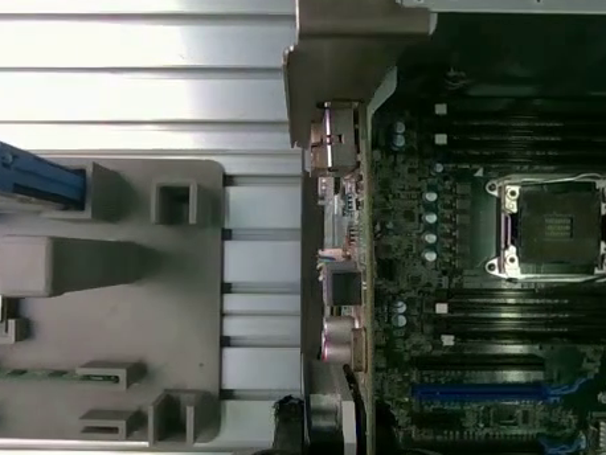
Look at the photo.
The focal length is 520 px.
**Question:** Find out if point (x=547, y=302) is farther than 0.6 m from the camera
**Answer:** no

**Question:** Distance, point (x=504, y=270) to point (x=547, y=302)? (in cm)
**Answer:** My estimate is 3.8 cm.

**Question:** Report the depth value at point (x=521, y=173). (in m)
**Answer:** Estimated at 0.364 m.

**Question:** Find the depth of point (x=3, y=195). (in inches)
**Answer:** I'd say 10.8 in.

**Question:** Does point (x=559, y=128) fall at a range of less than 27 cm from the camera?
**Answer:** no

